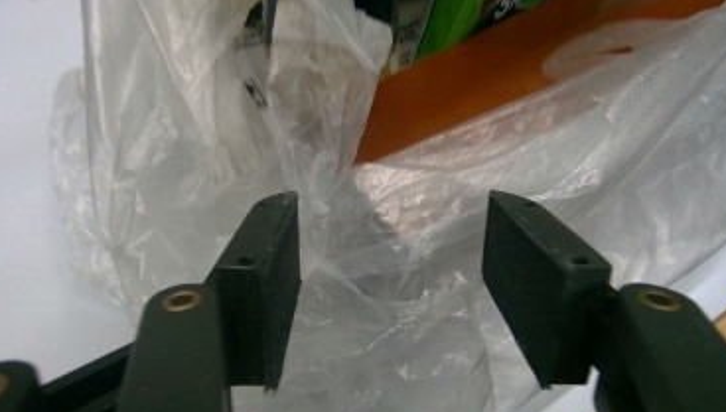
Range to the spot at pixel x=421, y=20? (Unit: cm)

14.6 centimeters

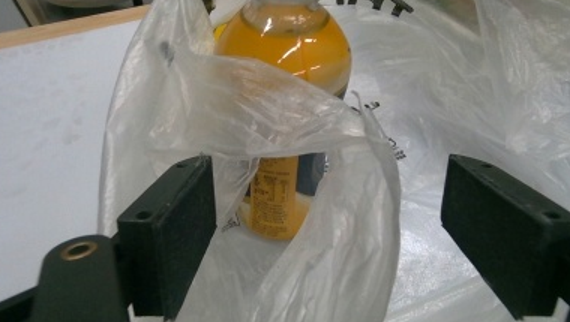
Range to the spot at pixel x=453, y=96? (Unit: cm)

23.4 centimeters

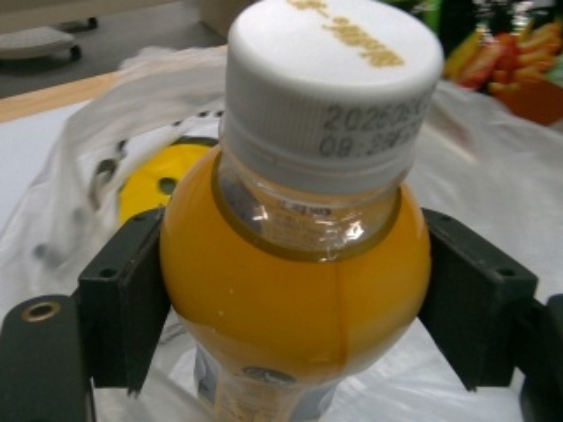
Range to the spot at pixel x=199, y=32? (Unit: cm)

187.5 centimeters

